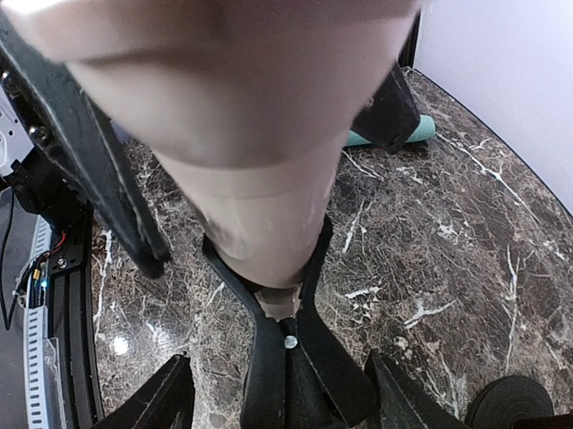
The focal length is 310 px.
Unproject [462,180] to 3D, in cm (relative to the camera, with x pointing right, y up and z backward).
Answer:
(27.5, 5.1, -40.0)

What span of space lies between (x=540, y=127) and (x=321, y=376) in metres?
0.564

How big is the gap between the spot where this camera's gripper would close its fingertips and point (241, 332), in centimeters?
22.5

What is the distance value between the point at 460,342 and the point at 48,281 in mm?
537

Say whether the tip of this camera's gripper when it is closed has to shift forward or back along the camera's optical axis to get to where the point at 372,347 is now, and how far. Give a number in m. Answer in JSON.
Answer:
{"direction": "forward", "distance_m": 0.188}

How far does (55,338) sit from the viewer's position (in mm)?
301

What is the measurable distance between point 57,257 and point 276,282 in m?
0.428

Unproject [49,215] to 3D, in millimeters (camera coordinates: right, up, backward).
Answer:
(-334, -1, -363)

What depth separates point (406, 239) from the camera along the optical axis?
1.154 feet

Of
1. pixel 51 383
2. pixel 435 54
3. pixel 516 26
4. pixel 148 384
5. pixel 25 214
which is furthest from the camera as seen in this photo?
pixel 435 54

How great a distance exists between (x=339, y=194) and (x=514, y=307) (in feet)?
0.894

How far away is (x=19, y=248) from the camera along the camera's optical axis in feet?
1.296

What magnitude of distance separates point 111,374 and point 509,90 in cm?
74.0

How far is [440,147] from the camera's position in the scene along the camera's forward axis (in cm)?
44.5

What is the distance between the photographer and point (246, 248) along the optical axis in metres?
0.076

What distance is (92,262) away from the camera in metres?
0.371

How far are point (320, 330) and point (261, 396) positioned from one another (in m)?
0.028

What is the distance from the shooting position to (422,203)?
38.2 cm

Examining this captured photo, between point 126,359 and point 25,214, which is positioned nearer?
point 126,359

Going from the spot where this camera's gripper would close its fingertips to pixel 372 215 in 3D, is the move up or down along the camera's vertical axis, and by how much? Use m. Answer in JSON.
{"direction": "up", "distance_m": 0.051}

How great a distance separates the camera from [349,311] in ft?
1.010

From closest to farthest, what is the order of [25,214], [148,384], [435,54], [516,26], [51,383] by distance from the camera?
[148,384], [51,383], [516,26], [25,214], [435,54]

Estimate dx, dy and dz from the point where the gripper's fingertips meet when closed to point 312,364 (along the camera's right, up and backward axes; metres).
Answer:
(0.010, 0.007, 0.009)

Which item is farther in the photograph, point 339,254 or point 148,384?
point 339,254

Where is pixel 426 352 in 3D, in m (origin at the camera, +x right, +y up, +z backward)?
(0.153, -0.141, -0.269)

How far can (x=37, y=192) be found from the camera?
313mm

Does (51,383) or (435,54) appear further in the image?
(435,54)
